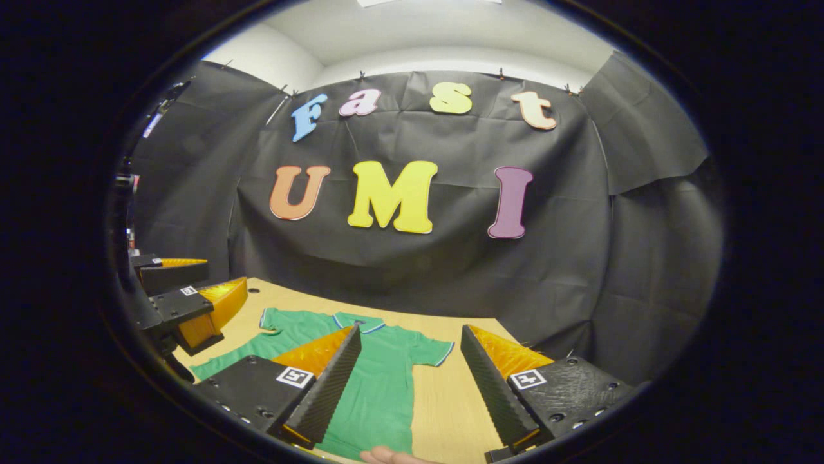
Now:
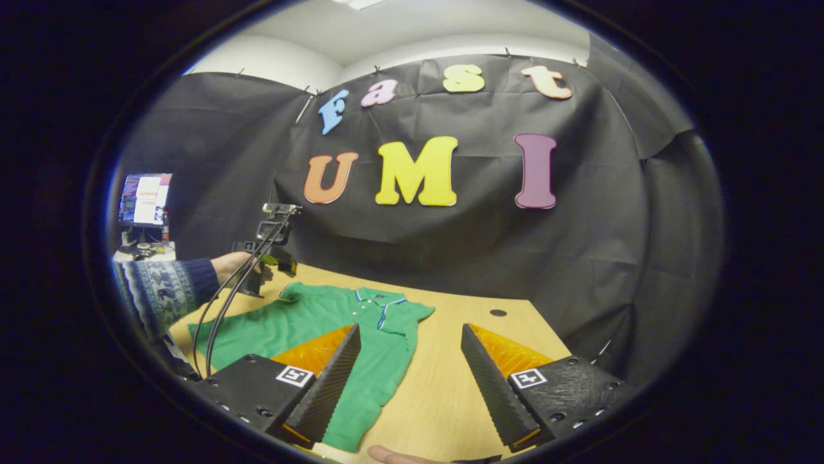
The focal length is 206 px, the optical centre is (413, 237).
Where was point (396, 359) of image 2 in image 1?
[397, 386]
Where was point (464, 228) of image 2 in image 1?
[437, 254]
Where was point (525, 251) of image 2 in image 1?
[493, 276]
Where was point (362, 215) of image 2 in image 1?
[332, 236]
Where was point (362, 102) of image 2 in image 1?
[340, 110]
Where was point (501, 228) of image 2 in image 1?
[472, 255]
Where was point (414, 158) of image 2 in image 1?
[392, 181]
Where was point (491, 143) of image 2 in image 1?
[470, 172]
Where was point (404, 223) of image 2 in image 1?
[377, 247]
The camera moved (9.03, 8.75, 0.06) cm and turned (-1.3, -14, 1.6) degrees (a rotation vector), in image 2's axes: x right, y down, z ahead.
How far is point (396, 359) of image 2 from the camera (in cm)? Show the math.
Same point in image 1: (397, 386)
Lens distortion: too large to triangulate
Estimated depth: about 33.6 cm
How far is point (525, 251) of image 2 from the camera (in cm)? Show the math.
Same point in image 1: (493, 276)
Lens distortion: too large to triangulate
Estimated depth: about 64.3 cm
